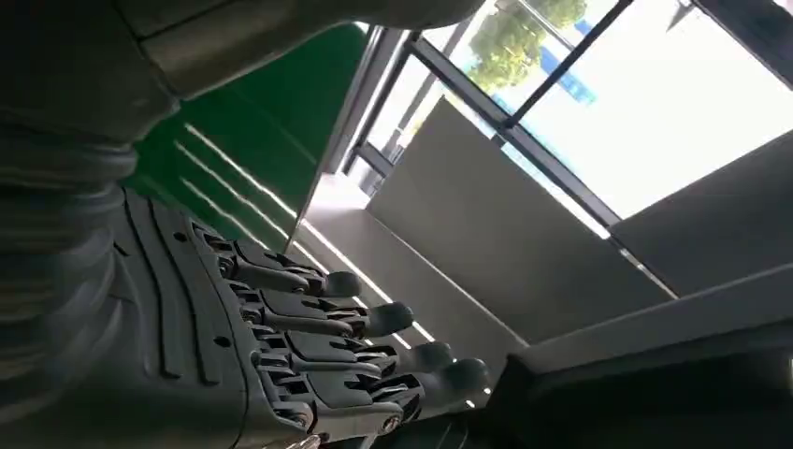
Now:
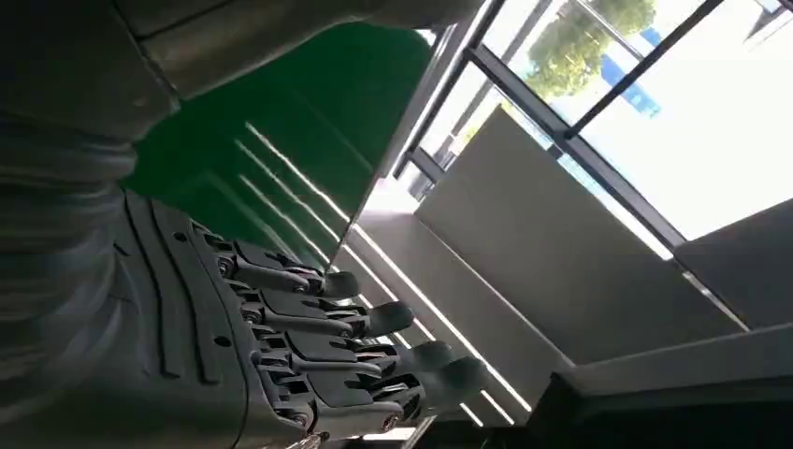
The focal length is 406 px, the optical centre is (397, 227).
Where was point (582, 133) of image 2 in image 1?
[521, 122]
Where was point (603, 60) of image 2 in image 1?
[541, 51]
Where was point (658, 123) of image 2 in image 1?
[594, 110]
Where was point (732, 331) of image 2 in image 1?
[664, 300]
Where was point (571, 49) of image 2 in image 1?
[511, 41]
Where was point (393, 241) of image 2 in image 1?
[345, 238]
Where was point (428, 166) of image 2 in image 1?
[377, 161]
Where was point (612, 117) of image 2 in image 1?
[550, 105]
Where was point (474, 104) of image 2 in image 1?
[419, 97]
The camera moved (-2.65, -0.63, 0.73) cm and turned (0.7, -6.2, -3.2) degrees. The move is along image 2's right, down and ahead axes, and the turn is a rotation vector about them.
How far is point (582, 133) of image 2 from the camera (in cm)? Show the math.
In image 1: (521, 122)
Lens distortion: small
Without the rotation = (521, 122) rotated by (-0.7, 6.2, 3.2) degrees = (576, 132)
Disparity in x = 576 − 582 = -6 px, too small to triangulate
Depth ≈ 280.0 cm
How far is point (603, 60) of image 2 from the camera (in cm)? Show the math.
In image 1: (541, 51)
Lens distortion: small
Without the rotation = (541, 51) rotated by (-0.7, 6.2, 3.2) degrees = (602, 59)
Disparity in x = 602 − 603 = -1 px, too small to triangulate
Depth ≈ 250.4 cm
